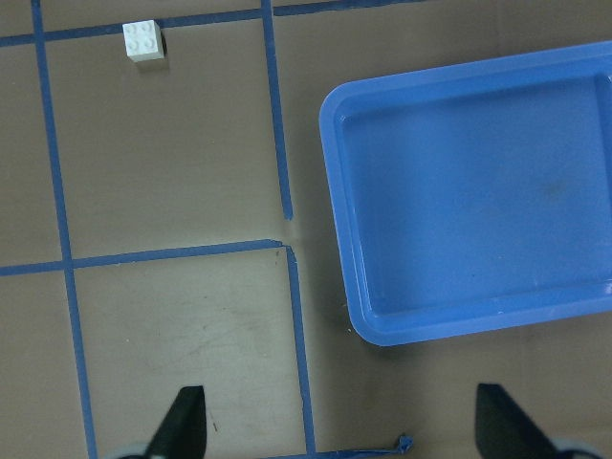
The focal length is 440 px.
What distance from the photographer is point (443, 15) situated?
458 mm

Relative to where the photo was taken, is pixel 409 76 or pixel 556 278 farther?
pixel 556 278

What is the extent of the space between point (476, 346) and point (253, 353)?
242 millimetres

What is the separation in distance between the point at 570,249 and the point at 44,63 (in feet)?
1.94

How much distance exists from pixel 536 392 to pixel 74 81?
0.60 m

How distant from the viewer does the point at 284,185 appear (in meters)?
0.47

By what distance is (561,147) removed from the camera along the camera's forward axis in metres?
0.47

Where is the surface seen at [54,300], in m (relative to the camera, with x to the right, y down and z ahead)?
(-0.278, 0.078, 0.481)

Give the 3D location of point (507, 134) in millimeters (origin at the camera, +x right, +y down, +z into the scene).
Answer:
(207, -99, 464)

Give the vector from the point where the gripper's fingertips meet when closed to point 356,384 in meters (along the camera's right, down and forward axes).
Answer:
(0.038, 0.112, 0.323)

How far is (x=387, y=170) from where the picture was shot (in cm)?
46.8

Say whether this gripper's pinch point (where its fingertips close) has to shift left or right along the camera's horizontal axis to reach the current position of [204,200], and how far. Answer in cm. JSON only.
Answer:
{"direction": "left", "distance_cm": 12.5}

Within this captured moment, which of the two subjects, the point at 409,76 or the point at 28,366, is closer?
the point at 409,76

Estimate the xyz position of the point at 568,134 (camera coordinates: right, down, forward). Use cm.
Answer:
(27.1, -9.9, 46.4)

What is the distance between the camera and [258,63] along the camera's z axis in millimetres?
464

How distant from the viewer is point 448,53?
46.1cm

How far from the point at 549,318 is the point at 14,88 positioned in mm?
606

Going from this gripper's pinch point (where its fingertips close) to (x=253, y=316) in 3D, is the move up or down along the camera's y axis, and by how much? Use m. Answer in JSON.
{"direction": "down", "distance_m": 0.036}

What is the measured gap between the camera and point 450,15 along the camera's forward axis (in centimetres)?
45.8

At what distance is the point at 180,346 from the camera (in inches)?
19.01

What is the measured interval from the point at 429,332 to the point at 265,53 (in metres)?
0.34

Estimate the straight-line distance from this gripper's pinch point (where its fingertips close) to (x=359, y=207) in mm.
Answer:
323

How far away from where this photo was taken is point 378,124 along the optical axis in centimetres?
46.5

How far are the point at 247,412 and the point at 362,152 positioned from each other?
31.0 cm

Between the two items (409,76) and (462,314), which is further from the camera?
(462,314)
